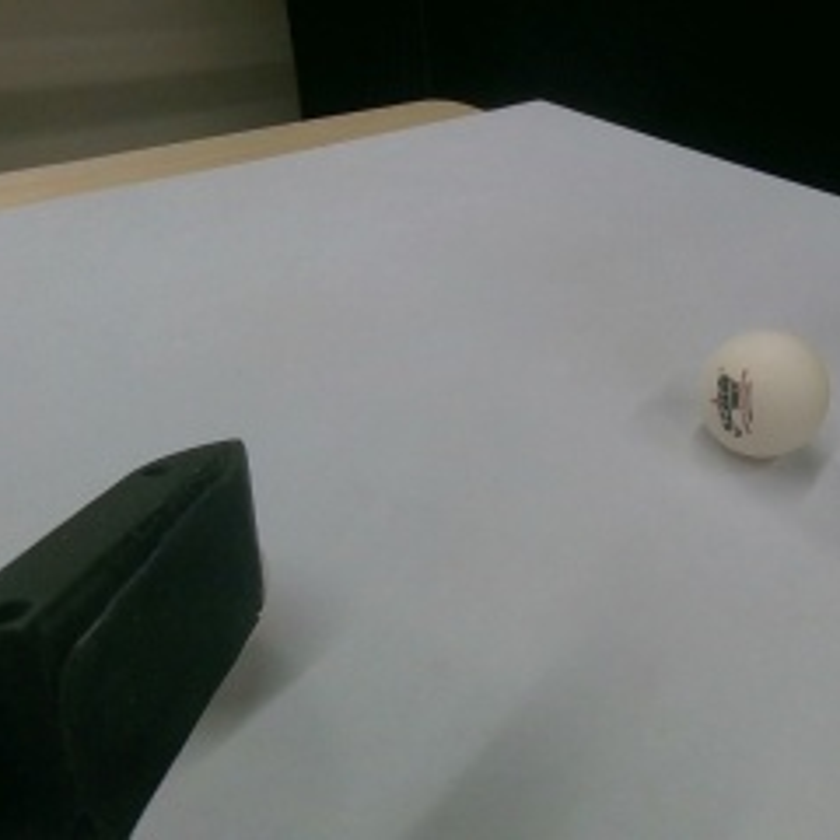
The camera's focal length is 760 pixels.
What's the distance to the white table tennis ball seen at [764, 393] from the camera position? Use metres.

Looks like 0.220 metres.

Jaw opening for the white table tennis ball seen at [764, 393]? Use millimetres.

36 millimetres wide.

